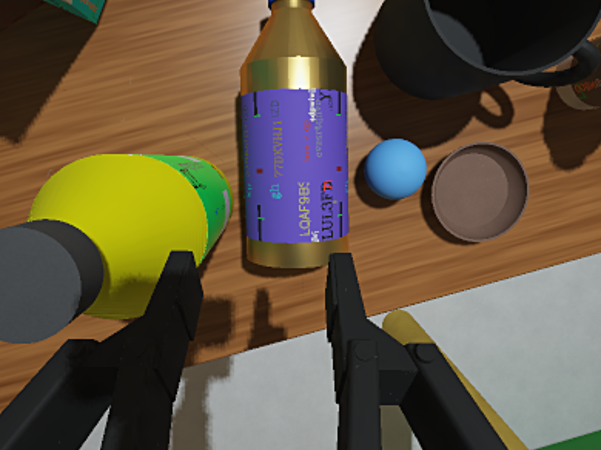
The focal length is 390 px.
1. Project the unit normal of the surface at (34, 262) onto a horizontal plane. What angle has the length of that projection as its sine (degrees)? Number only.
0
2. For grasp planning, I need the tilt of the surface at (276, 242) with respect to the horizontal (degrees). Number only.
25
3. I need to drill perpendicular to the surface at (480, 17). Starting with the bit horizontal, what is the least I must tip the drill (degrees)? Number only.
90
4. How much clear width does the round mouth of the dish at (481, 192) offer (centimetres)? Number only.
7.0
